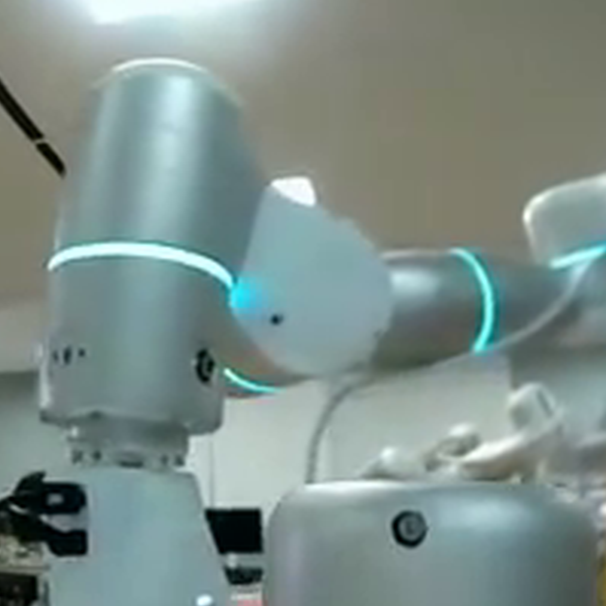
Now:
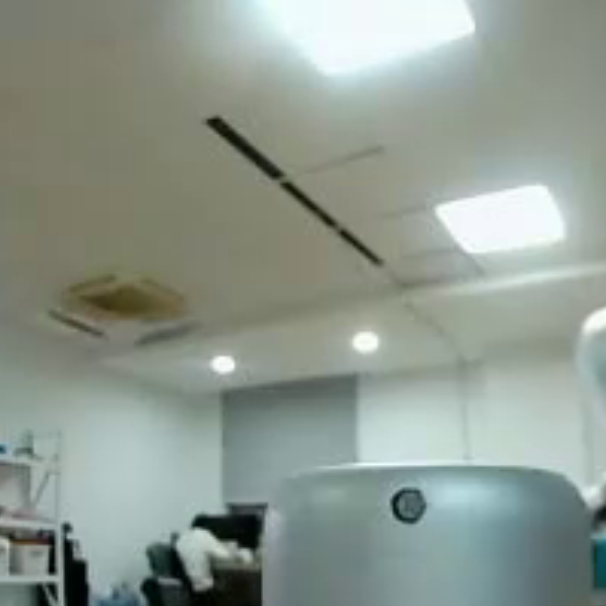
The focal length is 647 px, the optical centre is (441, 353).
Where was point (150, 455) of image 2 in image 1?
out of view
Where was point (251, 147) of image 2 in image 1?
[13, 100]
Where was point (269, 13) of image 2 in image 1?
out of view
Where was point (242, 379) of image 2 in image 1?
out of view
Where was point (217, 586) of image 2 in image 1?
out of view
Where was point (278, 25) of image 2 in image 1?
out of view
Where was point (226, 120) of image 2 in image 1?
out of view
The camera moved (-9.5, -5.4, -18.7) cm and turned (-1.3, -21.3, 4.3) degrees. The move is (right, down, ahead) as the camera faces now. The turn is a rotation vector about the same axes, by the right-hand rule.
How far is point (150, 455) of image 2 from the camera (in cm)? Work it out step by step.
Same point in image 1: out of view, so can't triangulate
Depth by eye: about 534.3 cm
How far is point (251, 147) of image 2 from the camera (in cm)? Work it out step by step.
Same point in image 1: (13, 100)
Lens distortion: too large to triangulate
Depth by eye: about 273.5 cm
